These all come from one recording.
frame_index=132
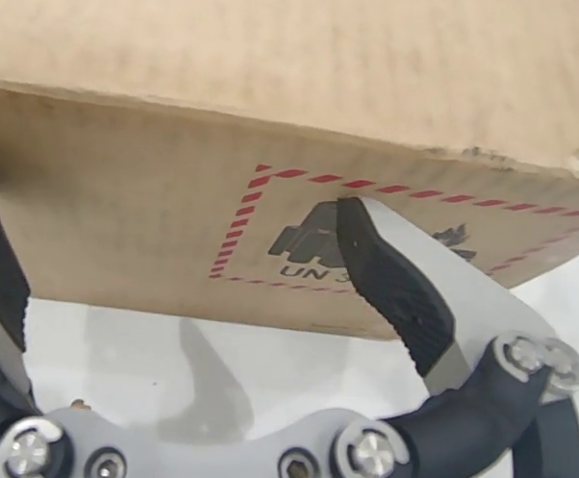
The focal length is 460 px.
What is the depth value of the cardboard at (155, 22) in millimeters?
93
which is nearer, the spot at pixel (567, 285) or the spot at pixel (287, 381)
spot at pixel (287, 381)
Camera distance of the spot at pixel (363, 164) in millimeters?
119
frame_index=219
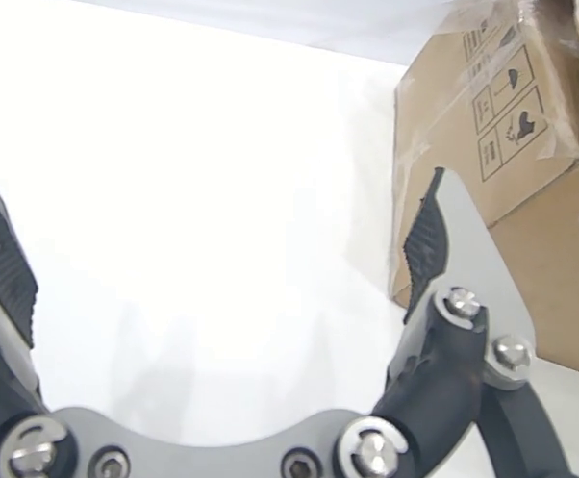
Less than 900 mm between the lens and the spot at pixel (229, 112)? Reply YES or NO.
YES
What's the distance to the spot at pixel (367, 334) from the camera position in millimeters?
324
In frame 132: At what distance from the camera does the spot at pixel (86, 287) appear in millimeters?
199
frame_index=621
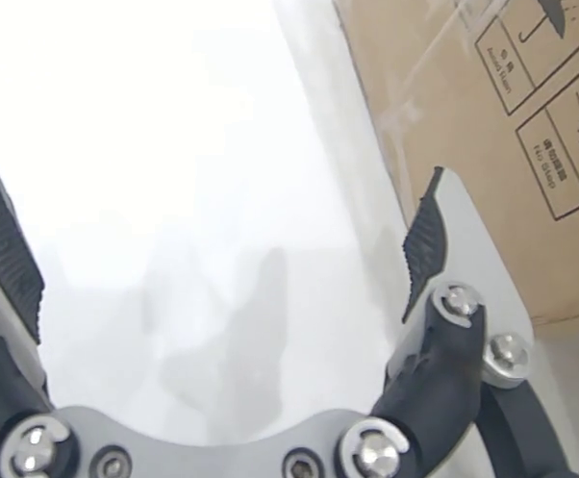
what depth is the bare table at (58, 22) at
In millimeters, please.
266
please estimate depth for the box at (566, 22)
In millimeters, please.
139
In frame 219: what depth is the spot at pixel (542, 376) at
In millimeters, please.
357
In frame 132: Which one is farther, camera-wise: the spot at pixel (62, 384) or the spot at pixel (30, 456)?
spot at pixel (62, 384)
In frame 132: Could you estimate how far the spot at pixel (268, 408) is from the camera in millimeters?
230
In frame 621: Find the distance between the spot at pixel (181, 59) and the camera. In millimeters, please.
273
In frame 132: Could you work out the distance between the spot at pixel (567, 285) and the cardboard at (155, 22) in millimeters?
303
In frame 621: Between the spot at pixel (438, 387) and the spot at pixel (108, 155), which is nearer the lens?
spot at pixel (438, 387)
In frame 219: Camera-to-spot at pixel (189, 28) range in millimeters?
402
